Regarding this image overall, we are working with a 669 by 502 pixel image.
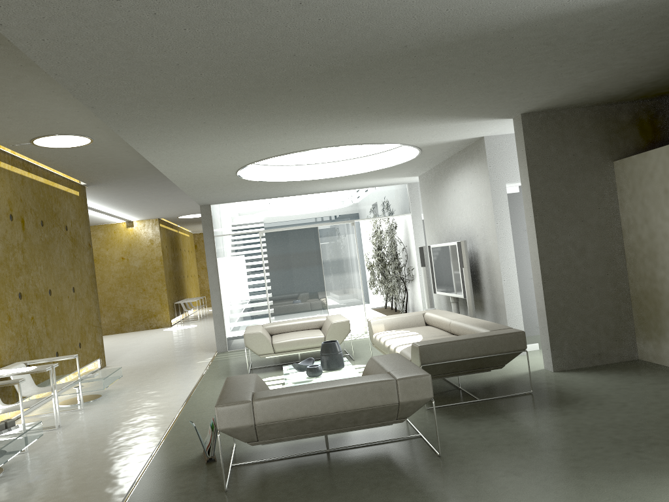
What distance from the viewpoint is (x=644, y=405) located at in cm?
455

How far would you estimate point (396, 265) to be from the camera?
1160 centimetres

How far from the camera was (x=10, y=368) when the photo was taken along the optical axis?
21.1ft

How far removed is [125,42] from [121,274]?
50.2ft

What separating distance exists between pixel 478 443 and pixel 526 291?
11.5 feet

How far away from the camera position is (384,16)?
10.2 ft

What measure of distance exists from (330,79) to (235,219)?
6.82 metres

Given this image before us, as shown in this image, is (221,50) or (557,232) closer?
(221,50)

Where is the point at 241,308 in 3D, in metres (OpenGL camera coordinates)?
(-1.71, -1.06, -10.62)

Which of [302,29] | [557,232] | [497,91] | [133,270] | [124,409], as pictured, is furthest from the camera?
[133,270]

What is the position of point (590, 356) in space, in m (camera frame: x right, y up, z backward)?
(2.67, -1.10, -6.04)

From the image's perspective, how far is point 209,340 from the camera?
12.7m

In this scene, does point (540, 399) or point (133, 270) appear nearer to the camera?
point (540, 399)

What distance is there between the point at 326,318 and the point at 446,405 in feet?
12.4

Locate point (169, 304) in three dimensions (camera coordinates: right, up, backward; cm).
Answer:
(-502, -164, -1765)

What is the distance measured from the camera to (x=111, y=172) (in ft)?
31.3

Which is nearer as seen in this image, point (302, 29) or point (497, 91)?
point (302, 29)

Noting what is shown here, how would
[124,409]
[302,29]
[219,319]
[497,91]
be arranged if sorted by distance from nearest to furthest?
[302,29], [497,91], [124,409], [219,319]

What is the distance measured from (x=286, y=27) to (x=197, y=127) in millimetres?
2105

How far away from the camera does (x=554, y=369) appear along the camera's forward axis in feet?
19.7

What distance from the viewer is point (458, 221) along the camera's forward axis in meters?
8.35

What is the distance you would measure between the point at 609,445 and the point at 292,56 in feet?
10.6

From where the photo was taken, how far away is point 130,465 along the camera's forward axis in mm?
4609
